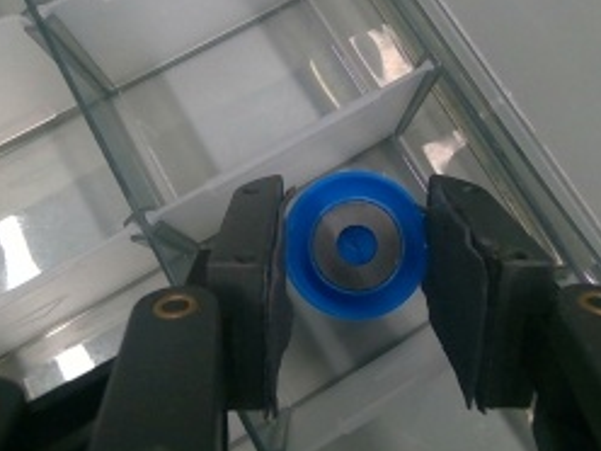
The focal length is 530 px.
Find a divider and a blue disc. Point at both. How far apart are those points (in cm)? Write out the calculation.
Divider: pixel (296, 156), depth ≈ 10.5 cm
Blue disc: pixel (350, 190), depth ≈ 8.9 cm
Offset in the image plane ≈ 1.1 cm
Depth offset = 10.5 − 8.9 = 1.6 cm
Total distance = √(offset in the image plane² + depth offset²) = √(1.1² + 1.6²) = 1.9 cm
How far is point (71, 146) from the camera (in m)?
0.140
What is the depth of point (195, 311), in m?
0.064
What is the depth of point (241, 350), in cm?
6.9
